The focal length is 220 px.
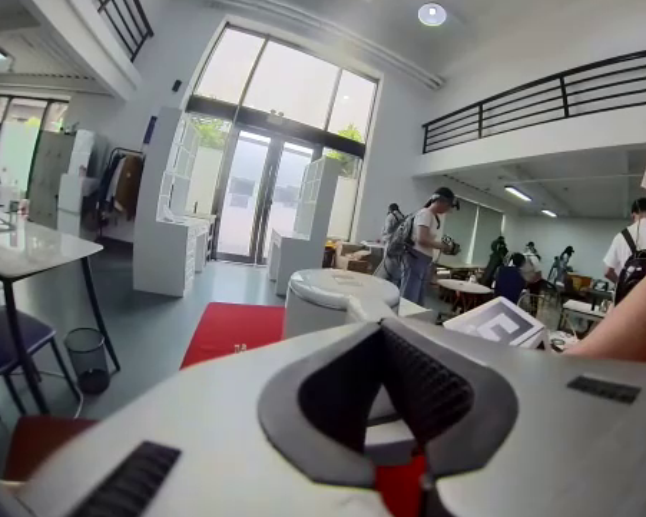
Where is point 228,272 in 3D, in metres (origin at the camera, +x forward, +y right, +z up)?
(3.035, -1.320, -0.221)

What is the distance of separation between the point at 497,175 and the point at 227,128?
488.6 centimetres

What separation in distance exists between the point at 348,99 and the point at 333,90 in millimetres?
345

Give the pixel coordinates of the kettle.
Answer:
[331, 297]

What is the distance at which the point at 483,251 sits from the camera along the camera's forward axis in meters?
4.679

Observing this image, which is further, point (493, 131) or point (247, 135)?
point (247, 135)

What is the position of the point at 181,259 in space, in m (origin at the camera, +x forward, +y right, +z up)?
(2.073, -1.420, -0.054)

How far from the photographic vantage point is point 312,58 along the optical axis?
3021 millimetres

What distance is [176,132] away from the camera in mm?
1776

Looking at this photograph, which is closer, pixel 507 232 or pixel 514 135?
pixel 514 135

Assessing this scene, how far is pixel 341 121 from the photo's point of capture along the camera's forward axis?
344.2 cm

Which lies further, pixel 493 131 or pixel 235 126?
pixel 235 126

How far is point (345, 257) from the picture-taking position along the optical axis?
3334 mm

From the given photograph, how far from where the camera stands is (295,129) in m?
3.280

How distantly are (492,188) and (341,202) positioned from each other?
3476 millimetres

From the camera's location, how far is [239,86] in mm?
2873

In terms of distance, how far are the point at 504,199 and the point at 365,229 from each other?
4024mm

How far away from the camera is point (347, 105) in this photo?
339.2 cm
